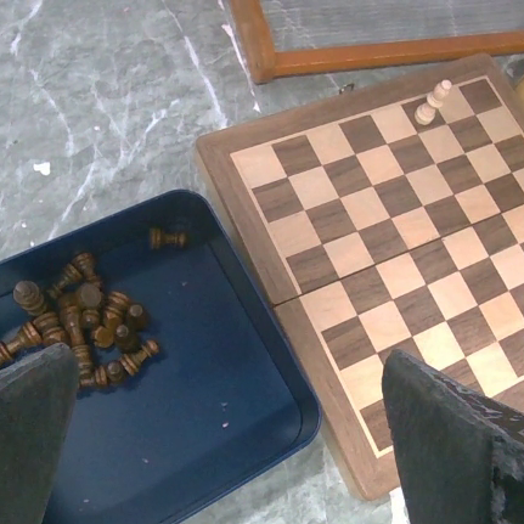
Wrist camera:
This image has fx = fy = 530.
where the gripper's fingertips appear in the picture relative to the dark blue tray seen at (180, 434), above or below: above
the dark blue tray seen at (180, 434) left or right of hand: left
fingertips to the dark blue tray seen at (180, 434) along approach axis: 70 mm
